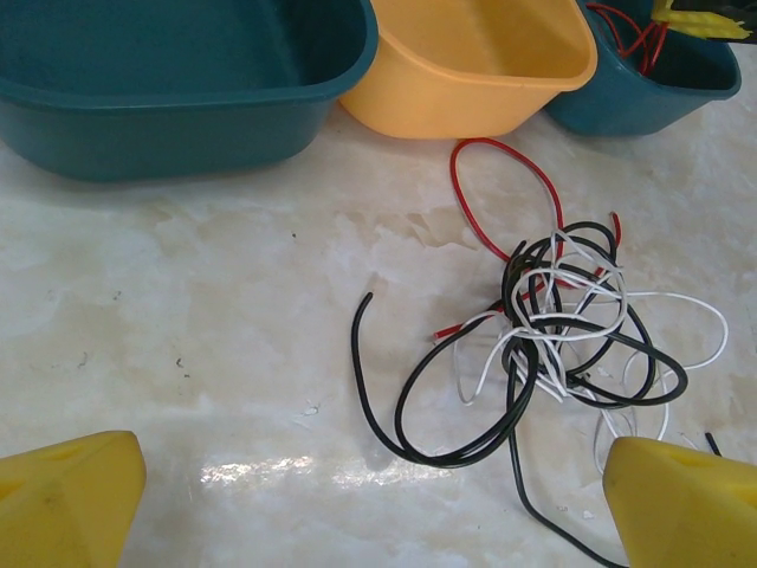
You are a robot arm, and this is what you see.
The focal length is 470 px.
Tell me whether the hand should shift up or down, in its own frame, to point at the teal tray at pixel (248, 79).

Up.

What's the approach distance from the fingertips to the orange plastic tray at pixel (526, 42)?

285 millimeters.

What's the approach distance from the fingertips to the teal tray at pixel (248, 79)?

197 millimeters.

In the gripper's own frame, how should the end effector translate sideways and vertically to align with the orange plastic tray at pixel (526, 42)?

Right by 103 millimeters, then up by 84 millimeters.

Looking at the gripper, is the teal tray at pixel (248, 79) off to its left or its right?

Left.

